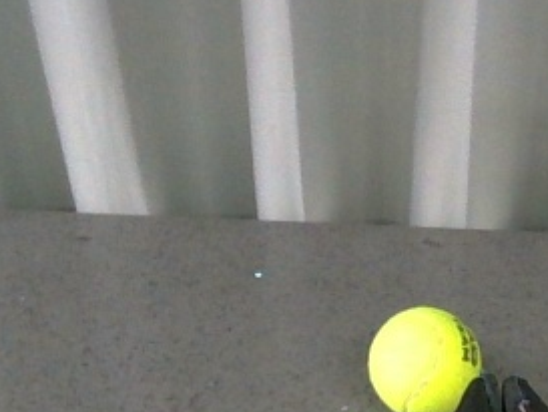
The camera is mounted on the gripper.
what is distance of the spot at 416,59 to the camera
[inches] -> 24.3 inches
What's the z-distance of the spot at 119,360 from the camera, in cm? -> 54.0 centimetres
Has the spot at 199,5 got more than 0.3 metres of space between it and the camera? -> yes
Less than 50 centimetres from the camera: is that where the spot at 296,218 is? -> no
